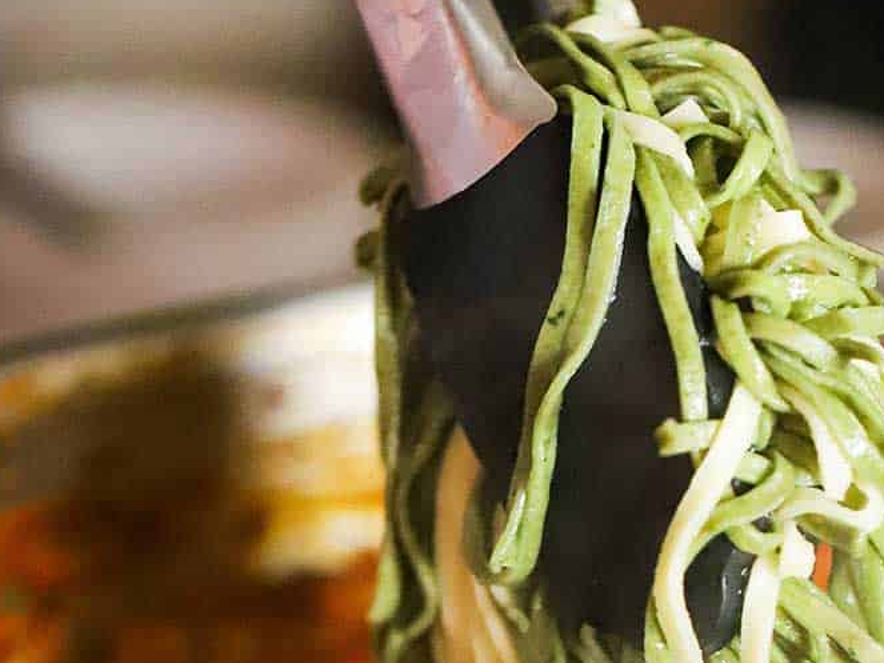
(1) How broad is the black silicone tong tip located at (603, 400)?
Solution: Roughly 1.7 inches.
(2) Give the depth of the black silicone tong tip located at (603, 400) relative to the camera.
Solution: Around 21.8 inches.
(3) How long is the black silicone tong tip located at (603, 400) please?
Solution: Looks like 3.3 inches.
